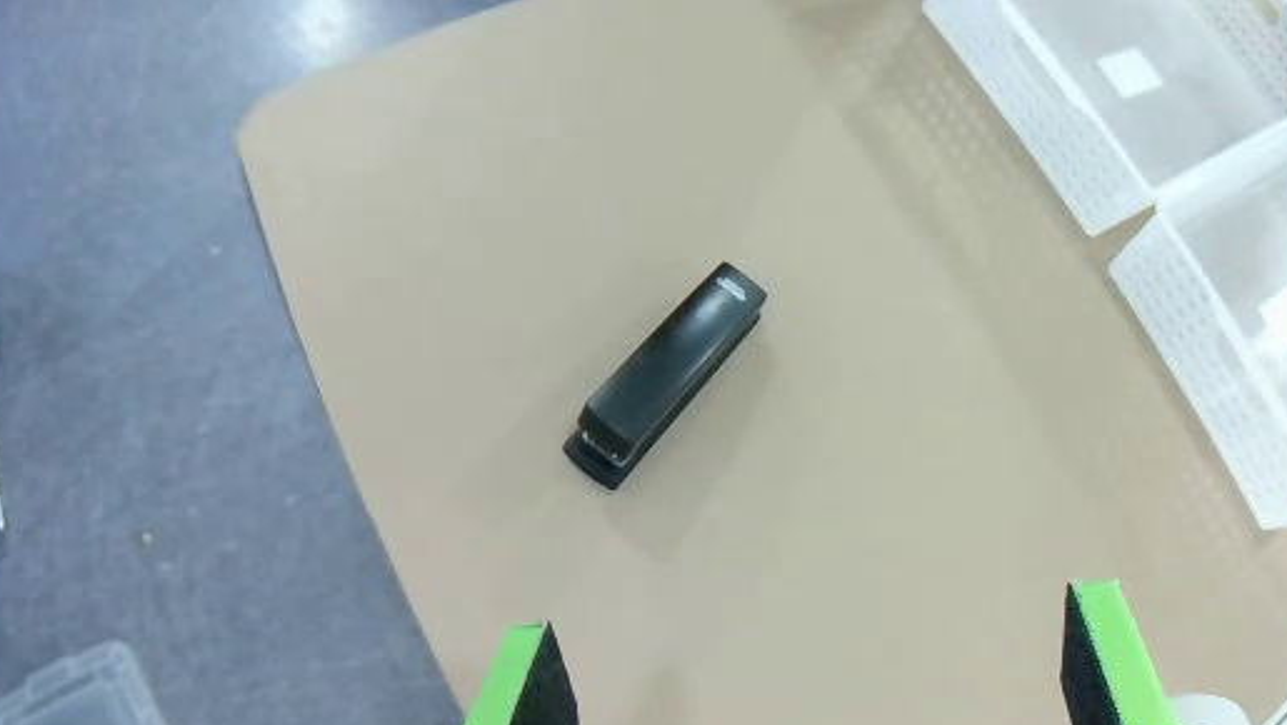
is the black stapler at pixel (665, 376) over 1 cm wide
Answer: Yes.
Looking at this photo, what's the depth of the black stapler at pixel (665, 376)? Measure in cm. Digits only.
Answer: 39.3
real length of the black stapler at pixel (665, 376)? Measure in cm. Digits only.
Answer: 11.9
